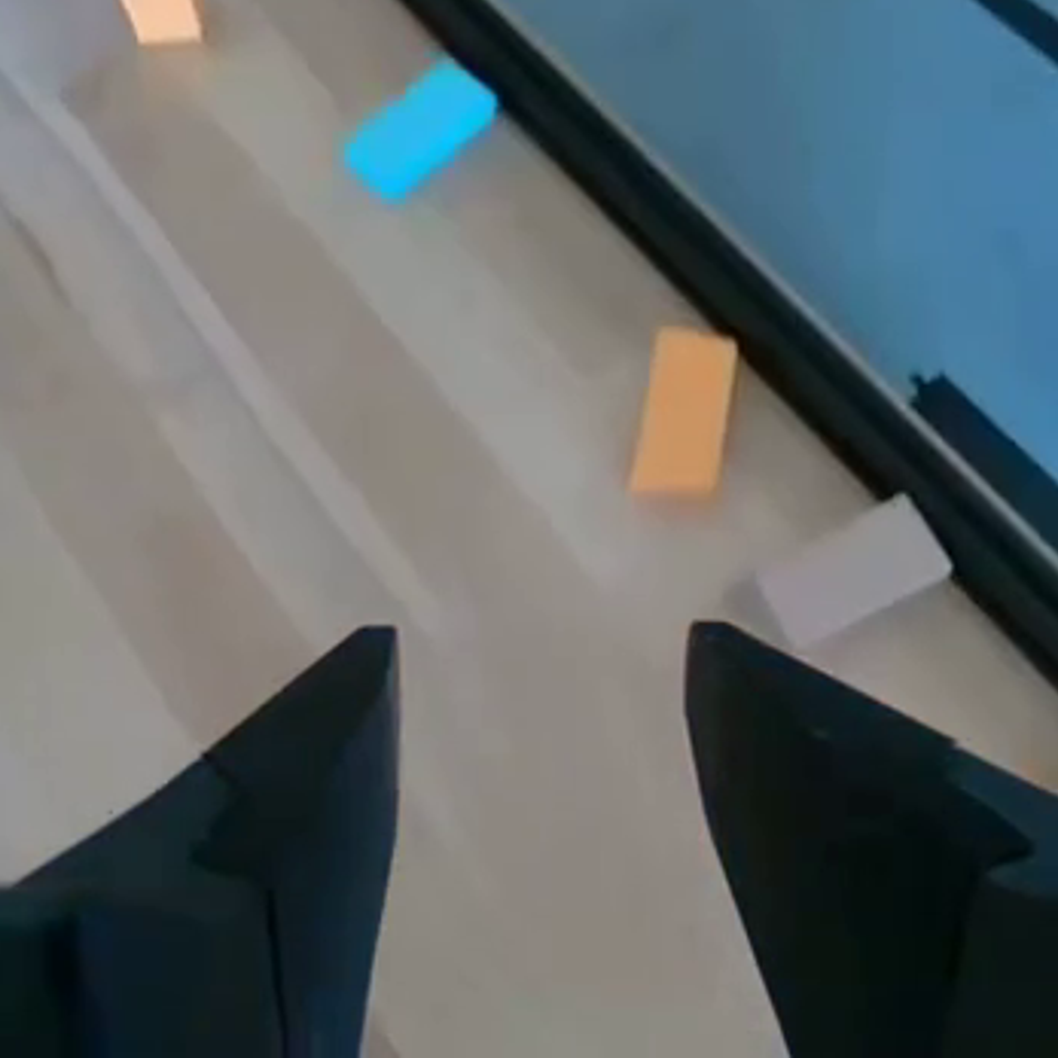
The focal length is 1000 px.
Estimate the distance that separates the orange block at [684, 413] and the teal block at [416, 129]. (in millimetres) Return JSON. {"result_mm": 161}
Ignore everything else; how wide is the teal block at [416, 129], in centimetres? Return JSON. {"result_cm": 3.5}
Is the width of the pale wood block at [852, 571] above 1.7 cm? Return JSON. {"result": true}
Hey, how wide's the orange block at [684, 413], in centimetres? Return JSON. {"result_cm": 3.0}
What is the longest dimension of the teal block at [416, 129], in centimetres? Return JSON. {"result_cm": 6.6}
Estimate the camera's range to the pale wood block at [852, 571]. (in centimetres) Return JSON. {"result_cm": 31.9}
